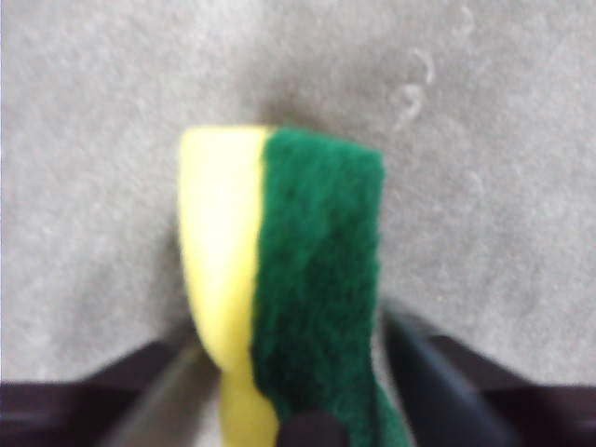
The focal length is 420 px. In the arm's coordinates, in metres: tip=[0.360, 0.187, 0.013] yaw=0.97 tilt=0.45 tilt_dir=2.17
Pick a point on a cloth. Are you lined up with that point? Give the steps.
Cloth: pixel (278, 278)
Going straight down, the gripper lands at: (305, 303)
Gap right in the picture: about -0.013 m
Gap up in the picture: about 0.010 m
Picture right, in the arm's axes = (cos(yaw), sin(yaw)) = (cos(0.97), sin(0.97)) = (0.565, 0.825)
Picture up, in the arm's axes = (-sin(yaw), cos(yaw)) = (-0.825, 0.565)
Move = gap right * picture right + gap up * picture up = -0.013 * (0.565, 0.825) + 0.010 * (-0.825, 0.565) = (-0.016, -0.005) m
Goal = tip + move = (0.360, 0.187) + (-0.016, -0.005) = (0.344, 0.182) m
Distance to move = sqrt((-0.016)^2 + (-0.005)^2) = 0.017 m
Lined up (within 0.02 m)? 0.017 < 0.02, so yes
